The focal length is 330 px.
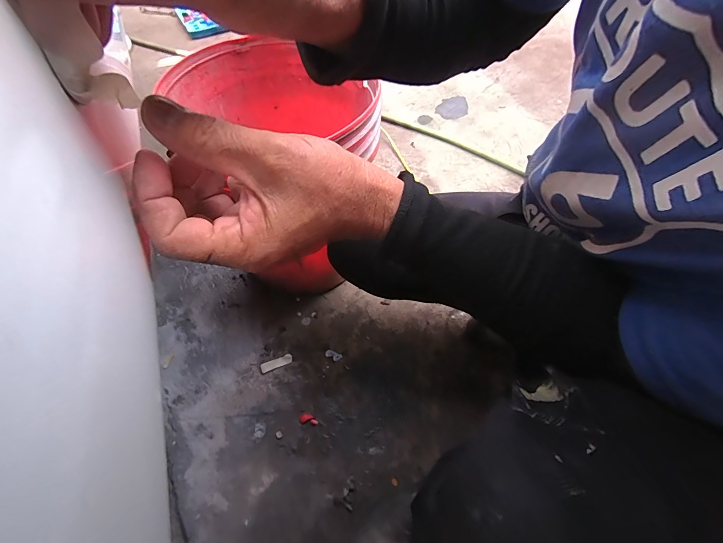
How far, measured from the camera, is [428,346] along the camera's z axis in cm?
63.8

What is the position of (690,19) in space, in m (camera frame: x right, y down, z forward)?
(0.123, -0.094, 0.125)

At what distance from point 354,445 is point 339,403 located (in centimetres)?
7.3

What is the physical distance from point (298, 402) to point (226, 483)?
0.161 metres

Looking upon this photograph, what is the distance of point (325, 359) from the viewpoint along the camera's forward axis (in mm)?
632

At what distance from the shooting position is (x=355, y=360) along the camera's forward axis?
0.632 meters

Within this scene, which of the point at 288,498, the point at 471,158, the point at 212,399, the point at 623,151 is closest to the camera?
the point at 623,151

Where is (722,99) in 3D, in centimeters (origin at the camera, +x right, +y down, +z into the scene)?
(13.6, -6.5, 12.6)

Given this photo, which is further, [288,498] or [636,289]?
[288,498]

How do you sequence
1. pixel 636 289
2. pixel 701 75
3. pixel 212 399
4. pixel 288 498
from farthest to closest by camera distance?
pixel 212 399 → pixel 288 498 → pixel 636 289 → pixel 701 75

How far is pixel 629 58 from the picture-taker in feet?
0.491

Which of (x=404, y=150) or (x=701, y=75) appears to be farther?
(x=404, y=150)

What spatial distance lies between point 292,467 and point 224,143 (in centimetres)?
54.2

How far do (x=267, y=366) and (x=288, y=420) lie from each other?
0.345 feet

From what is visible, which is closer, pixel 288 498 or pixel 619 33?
pixel 619 33

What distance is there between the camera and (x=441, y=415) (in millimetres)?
566

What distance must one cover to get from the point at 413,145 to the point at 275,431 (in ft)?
2.621

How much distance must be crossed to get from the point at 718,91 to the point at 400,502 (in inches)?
21.53

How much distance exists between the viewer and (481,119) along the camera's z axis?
101.9 cm

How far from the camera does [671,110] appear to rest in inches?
5.65

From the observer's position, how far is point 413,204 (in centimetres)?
19.1

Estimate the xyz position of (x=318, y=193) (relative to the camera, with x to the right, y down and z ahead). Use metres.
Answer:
(-0.022, -0.039, 0.167)

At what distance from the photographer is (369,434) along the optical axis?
1.843 ft
